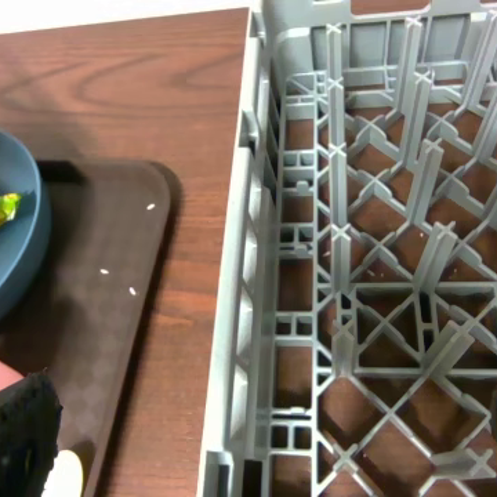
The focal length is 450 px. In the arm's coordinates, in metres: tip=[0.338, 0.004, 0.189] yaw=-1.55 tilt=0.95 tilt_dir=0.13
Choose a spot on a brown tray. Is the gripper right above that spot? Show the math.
Brown tray: at (68, 332)
Spot straight below the gripper: (320, 466)
Offset right in the picture ≈ -0.180 m
Offset up in the picture ≈ 0.090 m
Picture right, in the arm's axes = (cos(yaw), sin(yaw)) = (cos(-1.55), sin(-1.55)) = (0.021, -1.000)
Picture up, in the arm's axes = (-sin(yaw), cos(yaw)) = (1.000, 0.021)
Move = offset right × picture right + offset up × picture up = -0.180 × (0.021, -1.000) + 0.090 × (1.000, 0.021) = (0.086, 0.182) m
Goal = tip + move = (0.338, 0.004) + (0.086, 0.182) = (0.424, 0.186) m
Distance to move = √(0.086² + 0.182²) = 0.201 m
Lined up (within 0.02 m)? 0.201 ≥ 0.02, so no
